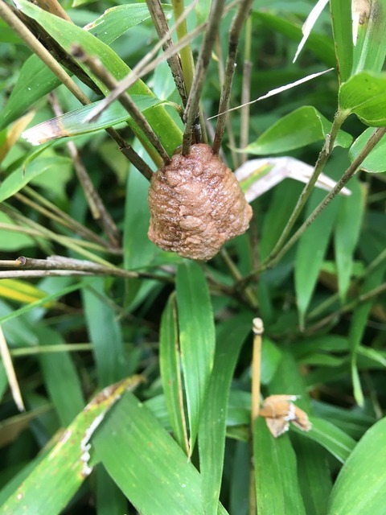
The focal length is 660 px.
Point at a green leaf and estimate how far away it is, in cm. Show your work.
Position in the image: (195, 339)
Endpoints: (191, 261), (191, 450)
Size in the image = 450 - 261 = 189 px
Real size ≈ 5.6 cm
Distance from the camera = focal length × real size / size in the image = 660 × 5.6 / 189 = 19.6 cm
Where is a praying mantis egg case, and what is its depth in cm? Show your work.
Position in the image: (196, 204)
Endpoints: (195, 258), (198, 144)
Size in the image = √((198 - 195)² + (258 - 144)²) = 114 px
Real size ≈ 2.9 cm
Distance from the camera = focal length × real size / size in the image = 660 × 2.9 / 114 = 16.8 cm
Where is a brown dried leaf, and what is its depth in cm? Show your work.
Position in the image: (283, 414)
Endpoints: (263, 405), (311, 426)
Size in the image = √((311 - 263)² + (426 - 405)²) = 52 px
Real size ≈ 1.5 cm
Distance from the camera = focal length × real size / size in the image = 660 × 1.5 / 52 = 19.0 cm
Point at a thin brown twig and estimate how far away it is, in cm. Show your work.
Position in the image: (89, 187)
Endpoints: (49, 96), (117, 246)
Size in the image = √((117 - 49)² + (246 - 96)²) = 165 px
Real size ≈ 5.8 cm
Distance from the camera = focal length × real size / size in the image = 660 × 5.8 / 165 = 23.2 cm
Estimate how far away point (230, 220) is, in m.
0.168
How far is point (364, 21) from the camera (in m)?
0.163
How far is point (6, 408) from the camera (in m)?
0.295
